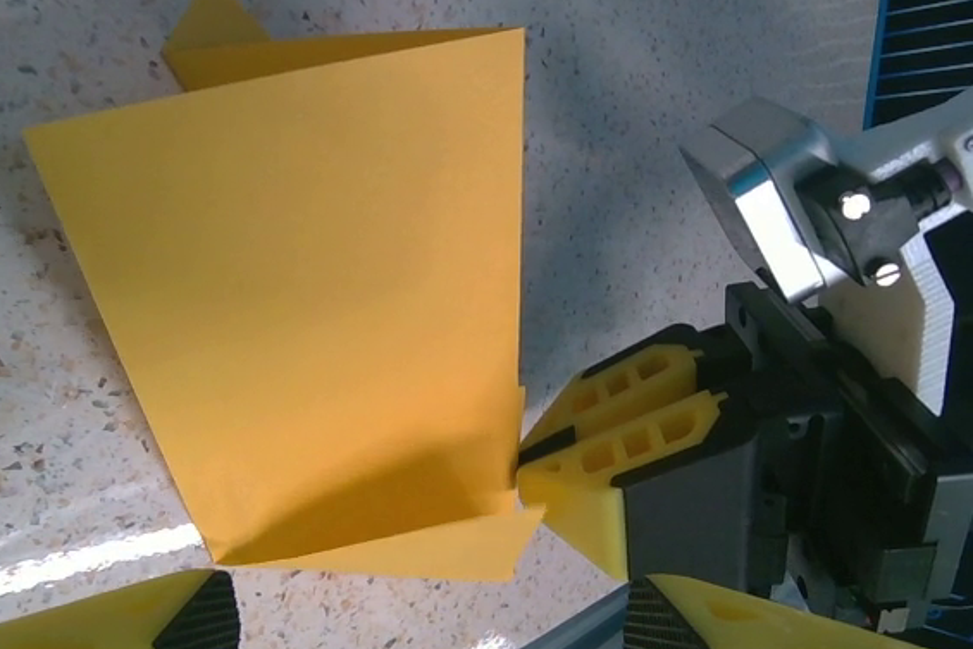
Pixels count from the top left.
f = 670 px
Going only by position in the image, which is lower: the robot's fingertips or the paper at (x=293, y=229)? The robot's fingertips are lower in the image.
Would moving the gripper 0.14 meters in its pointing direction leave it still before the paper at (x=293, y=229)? No
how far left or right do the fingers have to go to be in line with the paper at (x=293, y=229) Estimate: 1.1 inches left.
